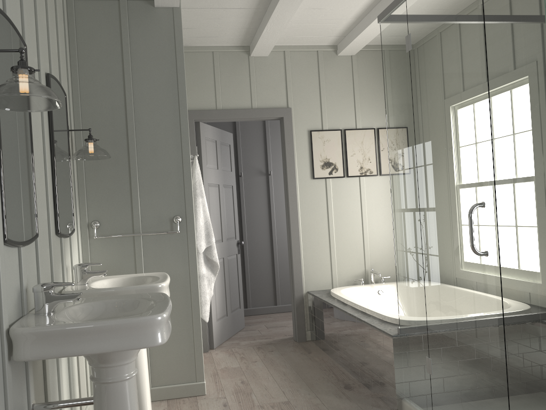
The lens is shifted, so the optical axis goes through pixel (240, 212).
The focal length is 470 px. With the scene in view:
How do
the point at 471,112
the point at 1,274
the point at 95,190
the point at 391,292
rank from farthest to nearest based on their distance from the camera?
the point at 391,292 > the point at 95,190 > the point at 471,112 > the point at 1,274

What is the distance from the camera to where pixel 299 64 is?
446cm

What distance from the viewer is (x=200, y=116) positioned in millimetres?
4284

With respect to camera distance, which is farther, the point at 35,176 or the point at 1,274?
the point at 35,176

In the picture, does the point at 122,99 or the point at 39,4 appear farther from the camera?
the point at 122,99

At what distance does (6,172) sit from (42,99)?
29 centimetres

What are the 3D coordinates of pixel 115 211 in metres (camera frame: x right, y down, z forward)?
(-0.84, 0.00, 3.19)

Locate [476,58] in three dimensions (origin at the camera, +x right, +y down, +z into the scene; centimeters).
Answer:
(99, -65, 198)

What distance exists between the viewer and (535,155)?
170 centimetres

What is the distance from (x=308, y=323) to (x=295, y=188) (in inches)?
50.5

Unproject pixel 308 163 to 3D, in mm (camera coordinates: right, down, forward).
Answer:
(648, -461, 4461)

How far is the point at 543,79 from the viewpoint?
1.64m

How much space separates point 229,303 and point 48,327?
325 cm

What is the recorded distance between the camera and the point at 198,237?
330cm

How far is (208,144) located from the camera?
4.49 meters

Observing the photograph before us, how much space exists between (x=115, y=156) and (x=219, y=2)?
1378 millimetres

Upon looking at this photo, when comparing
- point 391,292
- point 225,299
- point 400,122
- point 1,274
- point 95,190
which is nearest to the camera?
point 1,274

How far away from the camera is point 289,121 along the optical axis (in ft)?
14.5

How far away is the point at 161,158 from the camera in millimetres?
3237

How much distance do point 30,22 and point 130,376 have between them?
165 centimetres

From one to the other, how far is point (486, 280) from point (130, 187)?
220 centimetres

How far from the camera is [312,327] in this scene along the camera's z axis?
14.3 ft
